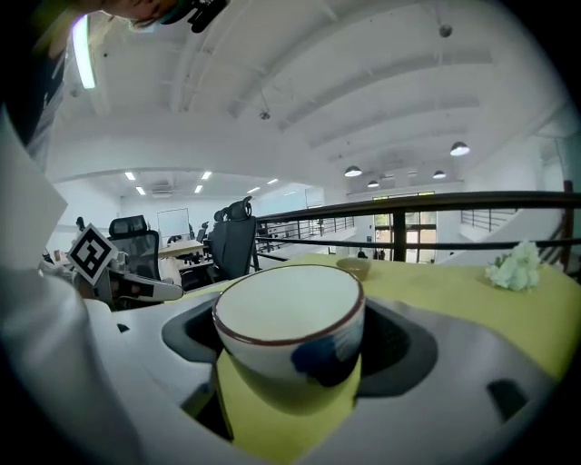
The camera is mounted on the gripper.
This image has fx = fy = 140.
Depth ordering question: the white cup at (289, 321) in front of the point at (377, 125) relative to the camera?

yes

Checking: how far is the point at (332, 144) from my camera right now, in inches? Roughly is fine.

160 inches

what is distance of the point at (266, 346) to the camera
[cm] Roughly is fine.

5 centimeters

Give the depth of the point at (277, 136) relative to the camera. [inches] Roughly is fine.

135 inches

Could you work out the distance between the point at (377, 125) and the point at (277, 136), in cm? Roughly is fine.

287 centimeters

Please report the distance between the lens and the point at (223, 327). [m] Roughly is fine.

0.06 meters

